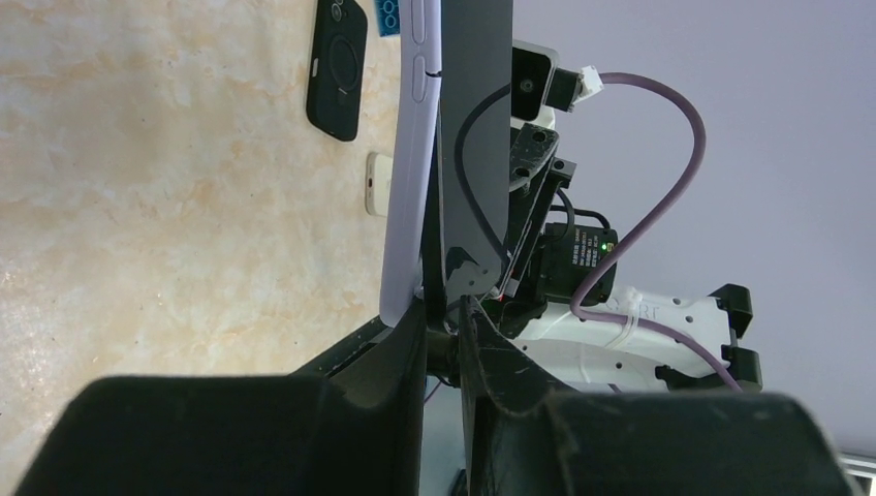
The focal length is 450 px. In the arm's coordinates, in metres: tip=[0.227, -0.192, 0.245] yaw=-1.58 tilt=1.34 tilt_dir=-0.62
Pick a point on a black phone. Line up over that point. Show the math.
Black phone: at (342, 21)
Where the gripper would land: (43, 291)
Error right in the picture ≈ 0.235 m
Error up in the picture ≈ 0.269 m
Picture right, in the arm's axes = (cos(yaw), sin(yaw)) = (cos(-1.58), sin(-1.58)) = (-0.009, -1.000)
Picture up, in the arm's axes = (-sin(yaw), cos(yaw)) = (1.000, -0.009)
Move = error right * picture right + error up * picture up = 0.235 * (-0.009, -1.000) + 0.269 * (1.000, -0.009) = (0.267, -0.237) m
Target = tip + move = (0.227, -0.192) + (0.267, -0.237) = (0.494, -0.429) m
Length of the move = sqrt(0.267^2 + (-0.237)^2) = 0.357 m
Lined up before the move (within 0.02 m)? 0.357 >= 0.02, so no
